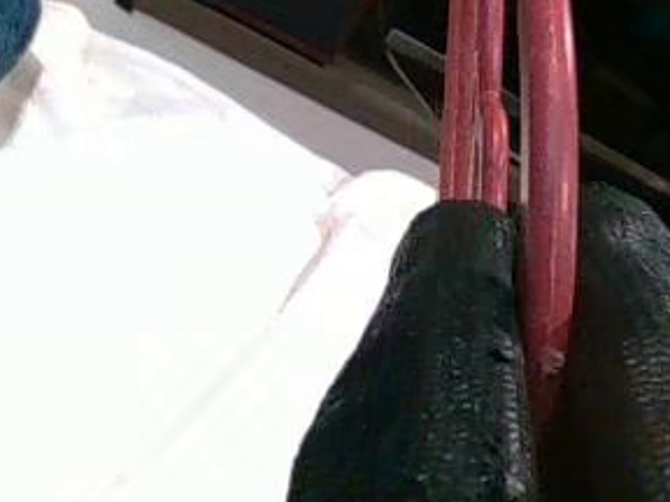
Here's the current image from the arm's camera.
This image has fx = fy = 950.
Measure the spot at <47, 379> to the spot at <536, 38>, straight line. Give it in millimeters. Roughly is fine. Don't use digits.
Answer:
two hundred fifty-four millimetres
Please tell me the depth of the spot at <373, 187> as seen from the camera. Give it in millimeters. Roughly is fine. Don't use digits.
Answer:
six hundred twenty millimetres
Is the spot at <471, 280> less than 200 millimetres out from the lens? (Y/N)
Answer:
Y
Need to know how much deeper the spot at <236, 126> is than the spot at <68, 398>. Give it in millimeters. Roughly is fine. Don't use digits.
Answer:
two hundred twenty-six millimetres
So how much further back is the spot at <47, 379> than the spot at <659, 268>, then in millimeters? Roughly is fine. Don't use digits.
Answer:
two hundred thirty-five millimetres
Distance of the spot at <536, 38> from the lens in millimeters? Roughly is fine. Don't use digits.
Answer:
eighty-six millimetres
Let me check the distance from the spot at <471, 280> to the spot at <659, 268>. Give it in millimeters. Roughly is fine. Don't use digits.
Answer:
sixteen millimetres
